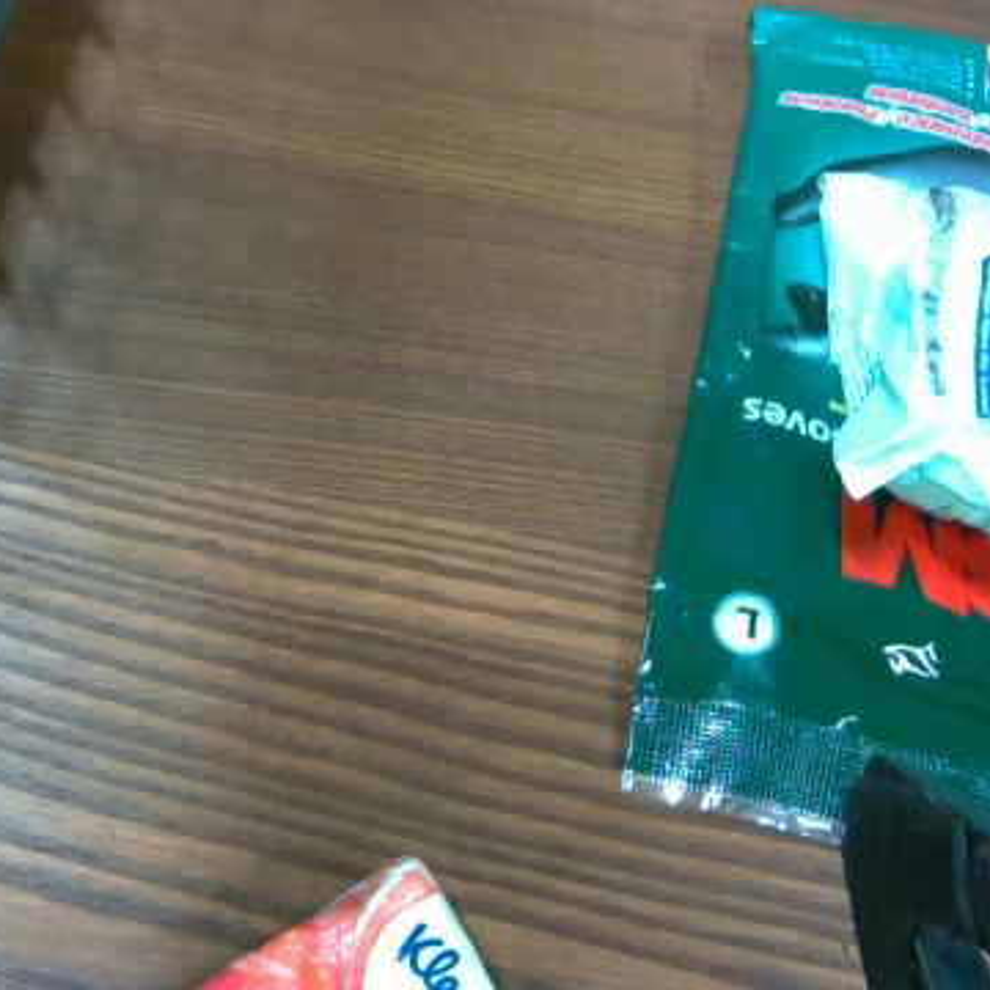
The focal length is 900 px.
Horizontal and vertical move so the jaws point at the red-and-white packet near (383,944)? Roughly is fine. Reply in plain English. The offset is 1 millimetre right and 82 millimetres down.
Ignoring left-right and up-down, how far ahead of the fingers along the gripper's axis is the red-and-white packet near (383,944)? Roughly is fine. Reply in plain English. Around 46 millimetres to go.
